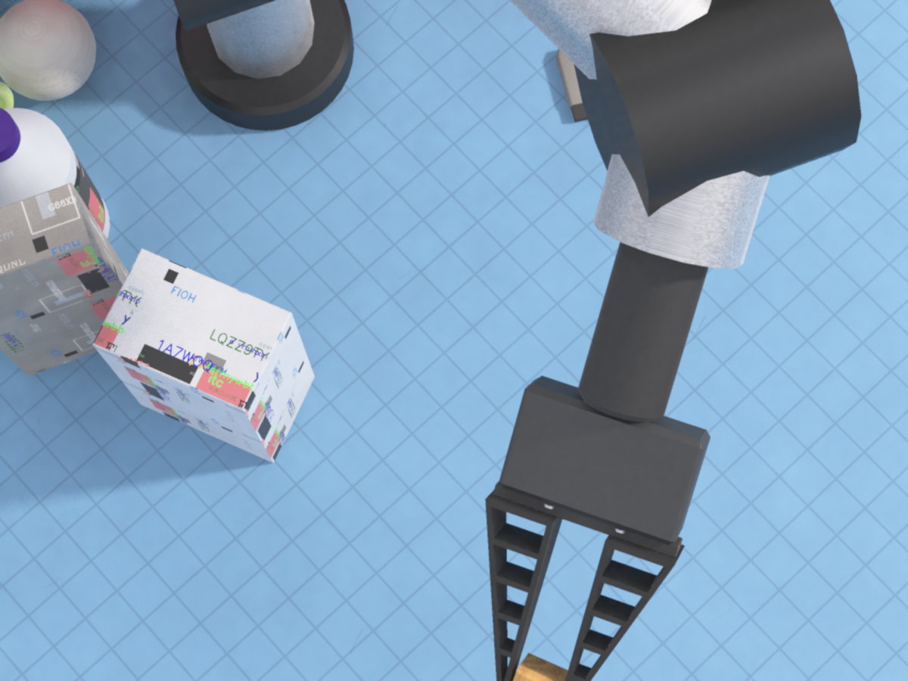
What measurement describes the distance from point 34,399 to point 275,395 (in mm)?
189

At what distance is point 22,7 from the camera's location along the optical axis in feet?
3.808

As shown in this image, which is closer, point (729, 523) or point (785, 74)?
point (785, 74)

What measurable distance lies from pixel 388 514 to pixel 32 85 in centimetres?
35.7

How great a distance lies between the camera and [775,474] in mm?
1141

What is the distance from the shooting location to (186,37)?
3.880 ft

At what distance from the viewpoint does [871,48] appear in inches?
47.78

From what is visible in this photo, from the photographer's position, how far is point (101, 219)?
3.807ft

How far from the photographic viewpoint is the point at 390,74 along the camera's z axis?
3.977ft

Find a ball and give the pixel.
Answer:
(45, 49)

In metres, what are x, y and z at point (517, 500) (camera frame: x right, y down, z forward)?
(0.029, 0.074, 0.832)

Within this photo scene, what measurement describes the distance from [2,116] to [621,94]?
0.436 meters

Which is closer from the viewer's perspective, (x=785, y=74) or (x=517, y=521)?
(x=785, y=74)

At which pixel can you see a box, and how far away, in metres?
[54, 279], 1.017 metres

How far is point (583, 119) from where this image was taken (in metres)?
1.199

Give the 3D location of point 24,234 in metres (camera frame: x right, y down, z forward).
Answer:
(-0.234, -0.058, 0.987)

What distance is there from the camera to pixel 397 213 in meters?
1.187

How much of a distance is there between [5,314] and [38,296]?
25mm
